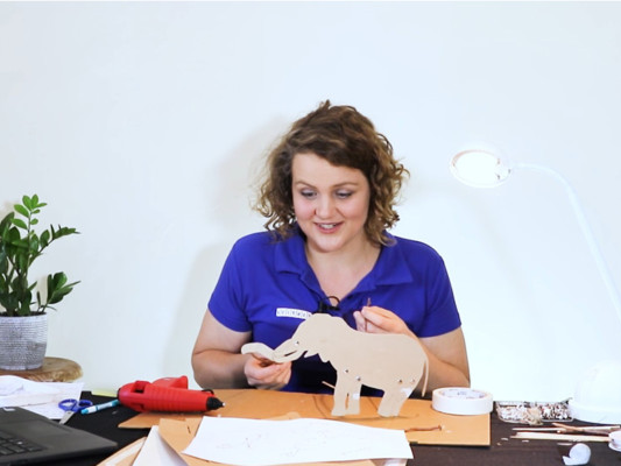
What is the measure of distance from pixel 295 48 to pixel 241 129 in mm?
310

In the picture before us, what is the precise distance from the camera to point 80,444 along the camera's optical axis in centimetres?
136

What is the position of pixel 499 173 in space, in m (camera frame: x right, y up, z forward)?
(0.36, 0.11, 1.69)

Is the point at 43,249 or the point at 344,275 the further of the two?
the point at 43,249

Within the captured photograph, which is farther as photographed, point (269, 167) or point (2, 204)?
point (2, 204)

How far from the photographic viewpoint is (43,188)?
2.97m

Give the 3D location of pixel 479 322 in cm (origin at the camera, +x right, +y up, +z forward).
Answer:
(54, -28, 283)

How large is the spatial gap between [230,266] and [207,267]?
787 mm

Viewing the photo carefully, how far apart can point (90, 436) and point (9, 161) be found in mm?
1795

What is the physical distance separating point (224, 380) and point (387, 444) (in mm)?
686

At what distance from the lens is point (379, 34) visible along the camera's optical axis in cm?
279

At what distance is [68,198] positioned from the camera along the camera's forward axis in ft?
9.71

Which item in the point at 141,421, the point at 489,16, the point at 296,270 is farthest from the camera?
the point at 489,16

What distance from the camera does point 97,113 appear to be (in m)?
2.93

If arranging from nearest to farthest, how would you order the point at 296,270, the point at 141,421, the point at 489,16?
the point at 141,421, the point at 296,270, the point at 489,16

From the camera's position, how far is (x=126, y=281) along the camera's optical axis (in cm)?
296

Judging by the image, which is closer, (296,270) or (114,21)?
(296,270)

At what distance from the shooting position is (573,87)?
8.90ft

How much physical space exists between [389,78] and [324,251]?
932 millimetres

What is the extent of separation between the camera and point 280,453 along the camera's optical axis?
4.45 ft

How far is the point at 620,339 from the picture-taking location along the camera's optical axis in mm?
2756

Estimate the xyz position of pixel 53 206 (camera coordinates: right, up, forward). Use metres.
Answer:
(-0.85, 0.09, 2.97)

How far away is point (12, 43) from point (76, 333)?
3.23ft
